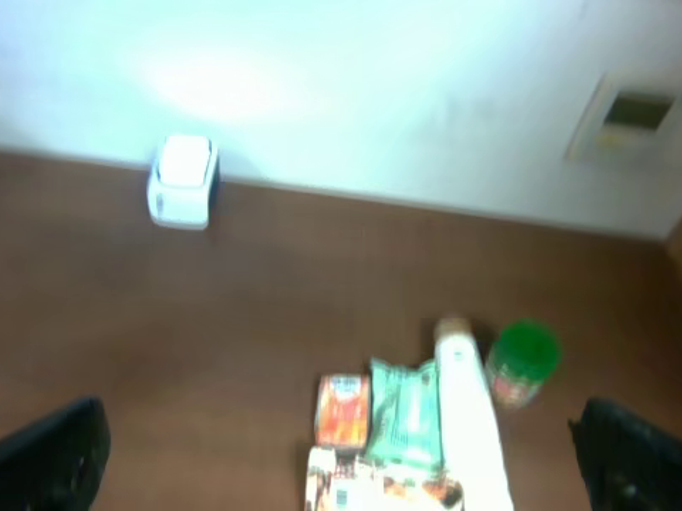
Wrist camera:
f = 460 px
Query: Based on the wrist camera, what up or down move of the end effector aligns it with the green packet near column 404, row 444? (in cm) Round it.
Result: Down: 30 centimetres
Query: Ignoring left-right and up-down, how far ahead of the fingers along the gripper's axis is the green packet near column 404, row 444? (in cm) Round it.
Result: 27 centimetres
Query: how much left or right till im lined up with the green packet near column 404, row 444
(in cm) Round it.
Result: Right: 7 centimetres
